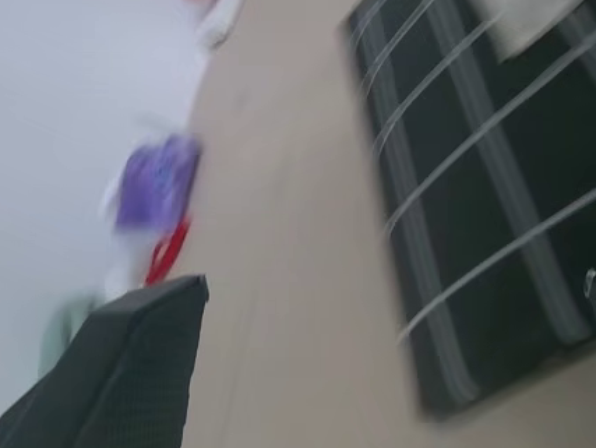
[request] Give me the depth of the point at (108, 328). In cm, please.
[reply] about 7.2 cm
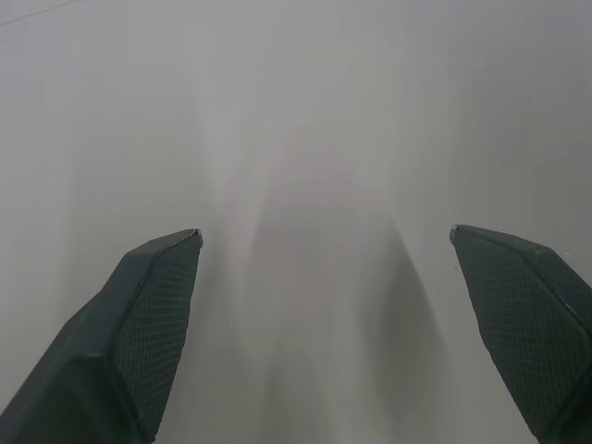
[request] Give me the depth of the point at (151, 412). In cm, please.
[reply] about 6.6 cm
